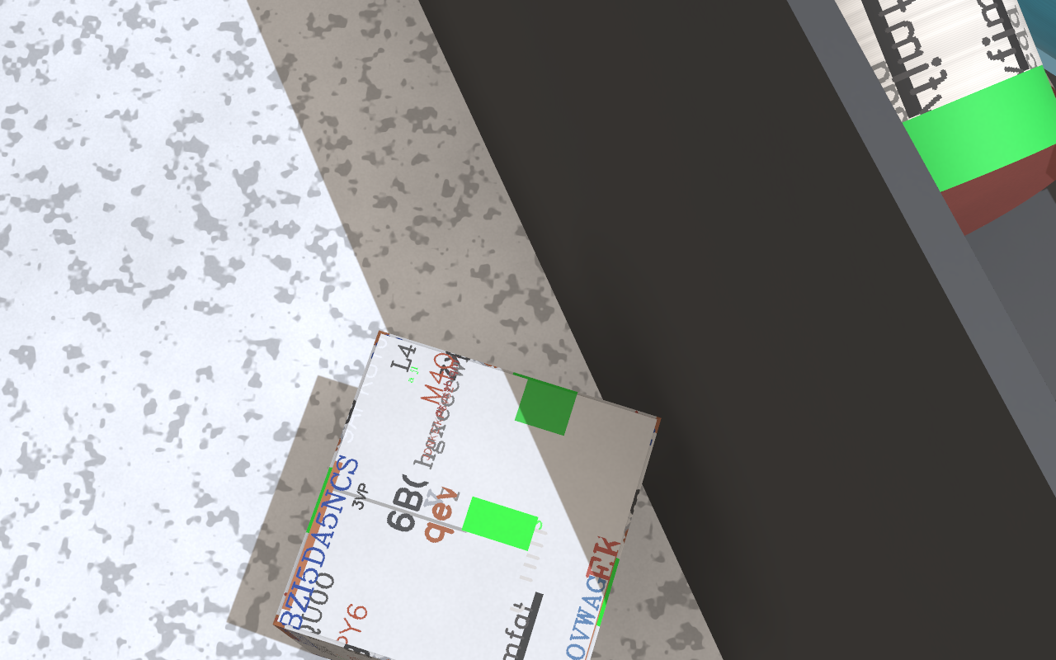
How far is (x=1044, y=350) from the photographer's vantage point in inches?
15.21

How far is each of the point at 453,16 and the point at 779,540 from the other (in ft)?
0.563

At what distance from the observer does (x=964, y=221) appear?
1.234ft

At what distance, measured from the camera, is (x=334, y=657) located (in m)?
0.340

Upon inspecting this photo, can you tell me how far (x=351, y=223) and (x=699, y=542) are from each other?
0.130m

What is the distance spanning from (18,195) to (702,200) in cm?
23.2

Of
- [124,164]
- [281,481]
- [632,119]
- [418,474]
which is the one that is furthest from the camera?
[124,164]

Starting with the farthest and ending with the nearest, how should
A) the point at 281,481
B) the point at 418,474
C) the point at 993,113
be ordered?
the point at 281,481
the point at 418,474
the point at 993,113

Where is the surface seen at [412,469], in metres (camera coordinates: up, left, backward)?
(-0.029, 0.024, -0.301)

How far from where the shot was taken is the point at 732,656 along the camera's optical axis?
1.150 ft

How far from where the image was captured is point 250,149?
0.399 meters

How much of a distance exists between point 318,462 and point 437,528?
0.085 m

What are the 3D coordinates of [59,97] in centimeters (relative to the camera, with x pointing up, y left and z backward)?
(6.4, 12.9, -40.2)

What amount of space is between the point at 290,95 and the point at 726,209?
0.696 feet

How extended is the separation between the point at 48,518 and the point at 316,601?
110 mm

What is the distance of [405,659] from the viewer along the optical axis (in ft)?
0.950

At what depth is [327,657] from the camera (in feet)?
1.150

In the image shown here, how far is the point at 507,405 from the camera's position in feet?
1.001

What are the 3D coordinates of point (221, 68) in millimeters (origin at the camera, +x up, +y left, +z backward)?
(73, 85, -406)

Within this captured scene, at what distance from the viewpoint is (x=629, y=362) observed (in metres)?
0.331

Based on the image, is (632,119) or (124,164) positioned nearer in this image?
(632,119)

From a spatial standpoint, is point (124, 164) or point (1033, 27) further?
point (124, 164)

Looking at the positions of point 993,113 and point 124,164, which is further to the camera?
point 124,164
